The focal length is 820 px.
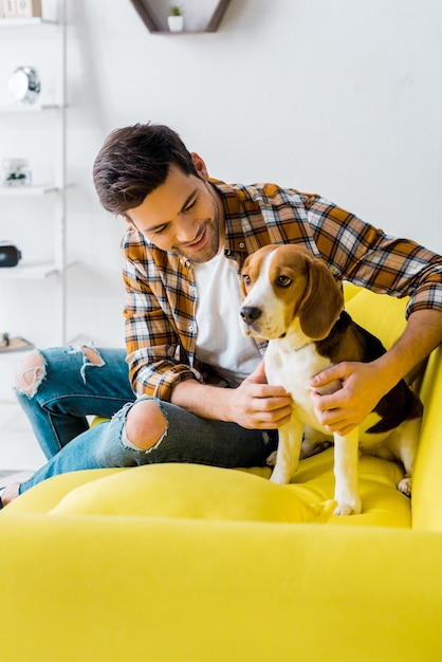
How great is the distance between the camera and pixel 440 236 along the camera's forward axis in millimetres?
3082

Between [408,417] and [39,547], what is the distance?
94cm

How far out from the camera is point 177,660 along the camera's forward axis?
40.9 inches

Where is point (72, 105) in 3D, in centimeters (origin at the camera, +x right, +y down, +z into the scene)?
(-60, -91, 328)

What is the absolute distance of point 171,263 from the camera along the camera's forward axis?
76.7 inches

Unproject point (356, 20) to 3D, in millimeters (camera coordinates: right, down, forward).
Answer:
(497, -1135, 2984)

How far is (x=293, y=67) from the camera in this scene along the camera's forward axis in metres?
3.06

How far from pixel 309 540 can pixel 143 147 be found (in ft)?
3.21

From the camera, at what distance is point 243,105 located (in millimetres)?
3131

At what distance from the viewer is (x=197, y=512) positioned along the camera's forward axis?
1202 mm

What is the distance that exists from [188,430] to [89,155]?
187 centimetres

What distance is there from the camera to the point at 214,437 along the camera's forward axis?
1.79 metres

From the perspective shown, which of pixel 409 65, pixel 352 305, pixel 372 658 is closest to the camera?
pixel 372 658

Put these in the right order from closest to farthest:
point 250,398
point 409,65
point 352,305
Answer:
point 250,398, point 352,305, point 409,65

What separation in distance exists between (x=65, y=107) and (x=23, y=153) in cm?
29

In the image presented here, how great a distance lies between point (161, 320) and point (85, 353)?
11.0 inches

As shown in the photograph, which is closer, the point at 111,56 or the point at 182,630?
the point at 182,630

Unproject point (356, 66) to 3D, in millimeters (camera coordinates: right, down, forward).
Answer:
(503, -980, 3020)

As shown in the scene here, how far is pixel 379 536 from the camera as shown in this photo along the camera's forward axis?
104 cm

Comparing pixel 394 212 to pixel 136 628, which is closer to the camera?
pixel 136 628

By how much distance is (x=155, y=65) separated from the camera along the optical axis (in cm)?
316

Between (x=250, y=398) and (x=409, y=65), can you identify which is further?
(x=409, y=65)

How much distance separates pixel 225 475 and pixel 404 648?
1.38ft
